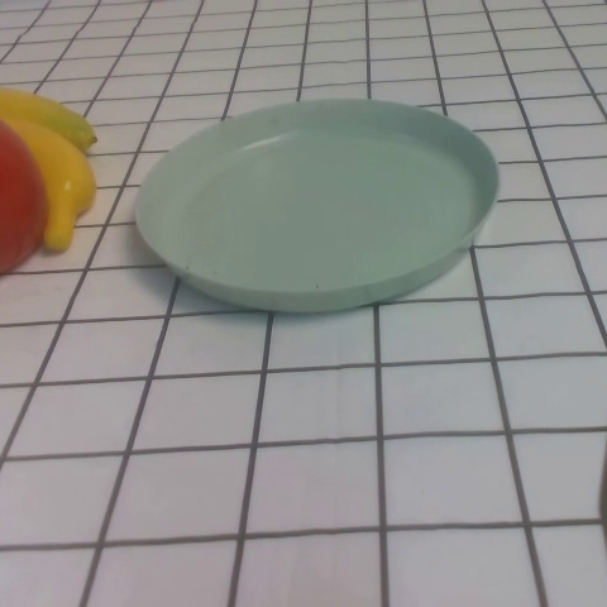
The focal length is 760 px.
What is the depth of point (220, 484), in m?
0.278
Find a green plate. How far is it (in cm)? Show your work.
Pixel: (315, 204)
Edge pixels: (135, 206), (493, 206)
Apparent size = 493 - 135 = 358 px
Actual size: about 18.2 cm
Distance from the camera = focal length * actual size / apparent size = 760 * 18.2 / 358 = 38.6 cm
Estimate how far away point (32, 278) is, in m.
0.380
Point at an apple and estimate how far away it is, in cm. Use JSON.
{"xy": [0, 190], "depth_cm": 35.0}
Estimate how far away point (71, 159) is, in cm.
40.7
